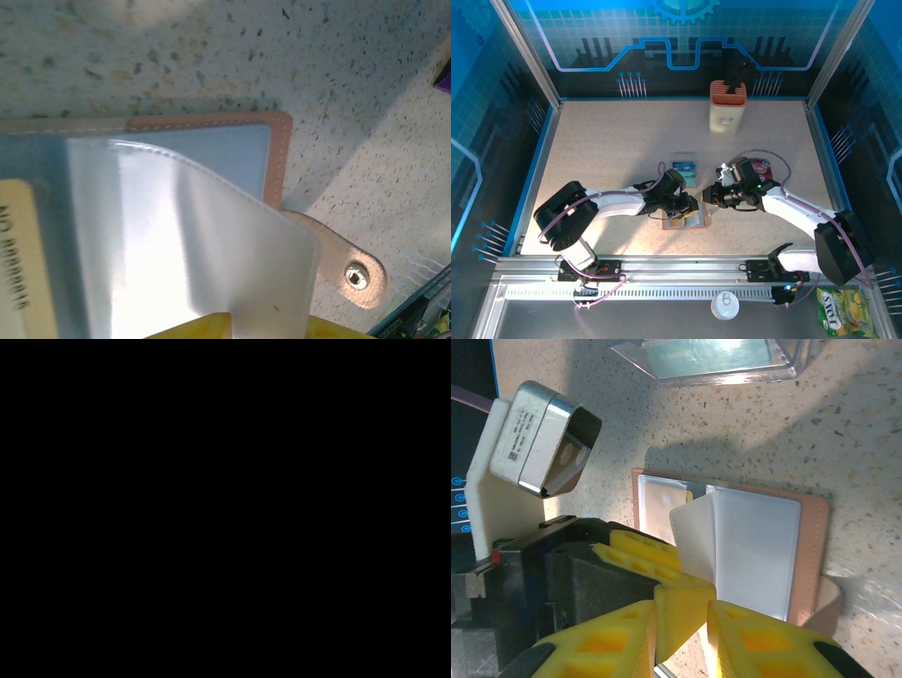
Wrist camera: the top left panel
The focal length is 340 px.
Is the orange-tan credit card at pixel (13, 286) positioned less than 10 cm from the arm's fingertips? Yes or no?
Yes
